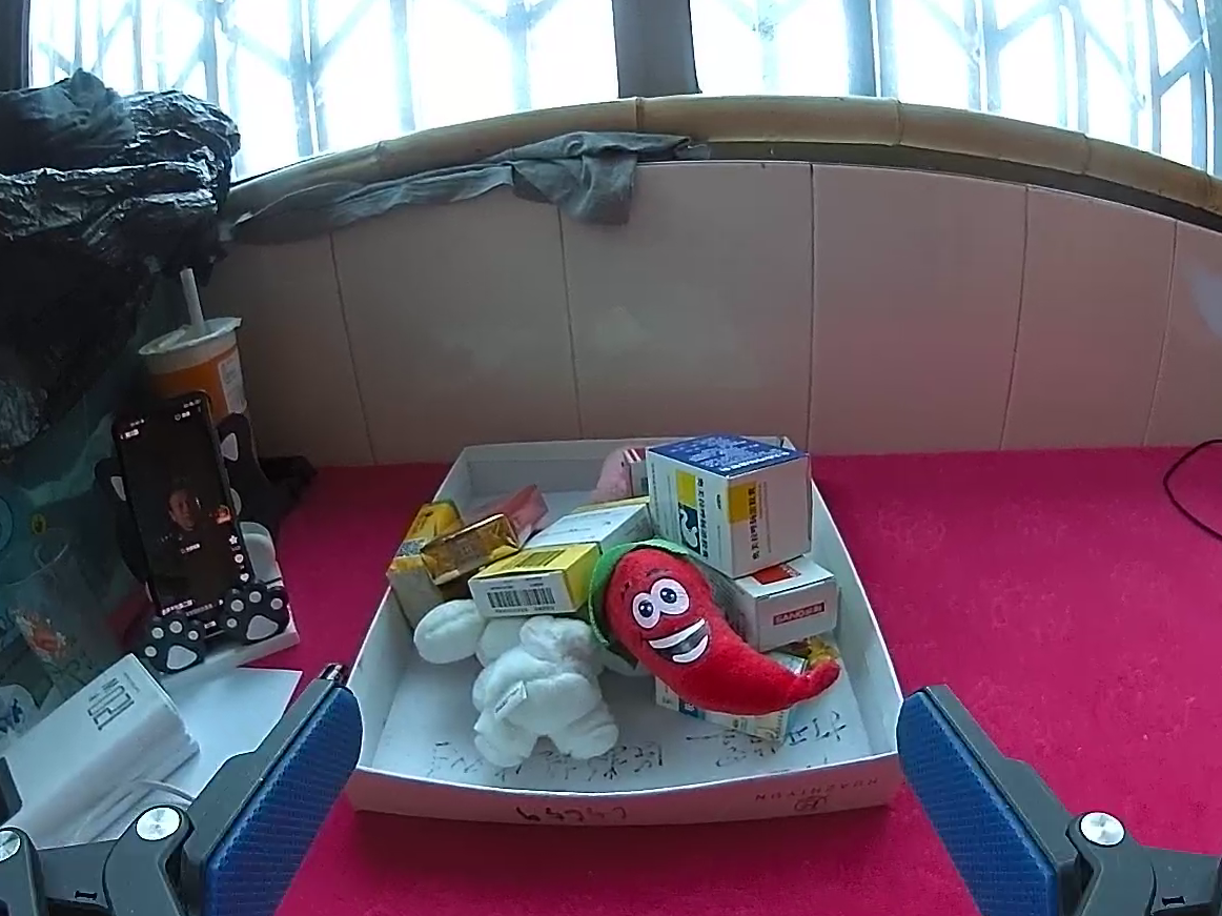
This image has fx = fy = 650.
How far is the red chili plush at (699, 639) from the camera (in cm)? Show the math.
True size ≈ 9.9 cm
Endpoints: (604, 573), (793, 704)
Apparent size = √((793 - 604)² + (704 - 573)²) = 230 px
Distance from the camera = focal length × true size / apparent size = 650 × 9.9 / 230 = 28.0 cm
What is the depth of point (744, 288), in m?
0.489
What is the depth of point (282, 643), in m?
0.358
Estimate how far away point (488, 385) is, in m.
0.535
